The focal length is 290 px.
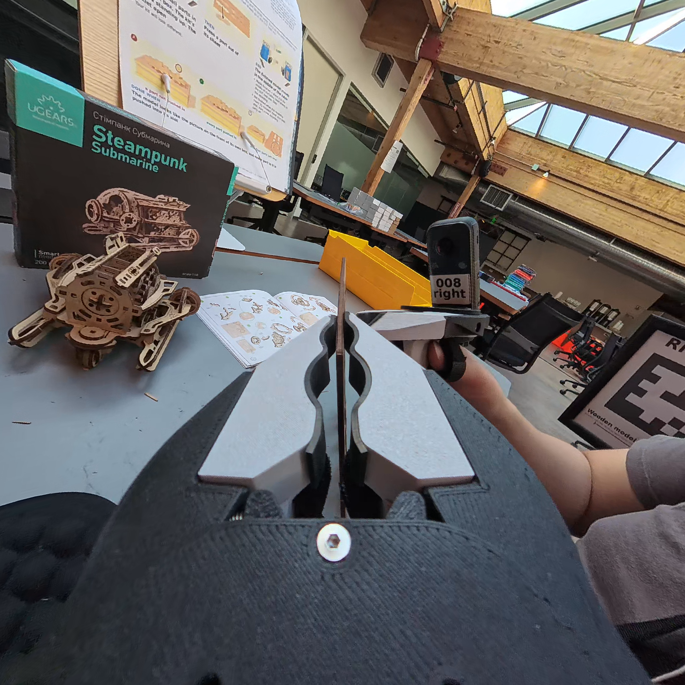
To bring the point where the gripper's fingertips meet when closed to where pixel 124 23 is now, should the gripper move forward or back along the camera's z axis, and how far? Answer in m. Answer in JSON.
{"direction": "forward", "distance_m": 0.195}

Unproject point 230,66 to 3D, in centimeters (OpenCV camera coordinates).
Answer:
(-17.5, -43.2, 45.1)

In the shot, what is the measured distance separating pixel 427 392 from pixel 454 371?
15.2cm

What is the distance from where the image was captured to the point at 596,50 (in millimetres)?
3126

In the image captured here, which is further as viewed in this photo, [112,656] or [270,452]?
[270,452]

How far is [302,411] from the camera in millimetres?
81

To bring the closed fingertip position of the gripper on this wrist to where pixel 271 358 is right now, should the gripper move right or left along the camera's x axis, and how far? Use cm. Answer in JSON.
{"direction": "left", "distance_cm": 2.5}

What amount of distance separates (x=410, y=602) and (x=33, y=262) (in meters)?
0.43

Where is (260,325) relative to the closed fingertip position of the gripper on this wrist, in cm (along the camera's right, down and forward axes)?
(-11.1, -0.8, 24.1)

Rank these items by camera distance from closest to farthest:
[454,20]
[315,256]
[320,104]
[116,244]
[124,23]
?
[116,244], [124,23], [315,256], [454,20], [320,104]

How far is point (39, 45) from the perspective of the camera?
2.467 feet

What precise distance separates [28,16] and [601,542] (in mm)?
1453

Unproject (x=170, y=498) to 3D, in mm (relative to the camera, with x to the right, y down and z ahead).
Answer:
(-36, 33, 61)

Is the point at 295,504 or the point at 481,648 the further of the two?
the point at 295,504

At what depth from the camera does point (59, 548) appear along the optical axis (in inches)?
5.32

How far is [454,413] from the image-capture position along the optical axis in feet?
0.26

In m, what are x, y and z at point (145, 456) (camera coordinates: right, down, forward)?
(-0.139, 0.080, 0.202)

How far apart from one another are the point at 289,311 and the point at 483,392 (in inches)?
12.23

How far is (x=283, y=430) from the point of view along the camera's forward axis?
0.07 metres

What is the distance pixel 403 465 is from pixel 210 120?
22.96 inches

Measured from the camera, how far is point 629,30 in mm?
4443

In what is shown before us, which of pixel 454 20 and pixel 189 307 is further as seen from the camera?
pixel 454 20

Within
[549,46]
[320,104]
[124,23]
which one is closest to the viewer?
[124,23]

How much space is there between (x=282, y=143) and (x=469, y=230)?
48.8 cm

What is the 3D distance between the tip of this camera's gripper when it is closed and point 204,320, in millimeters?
268

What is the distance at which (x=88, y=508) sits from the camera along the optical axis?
0.15 m

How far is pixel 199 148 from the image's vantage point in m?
0.33
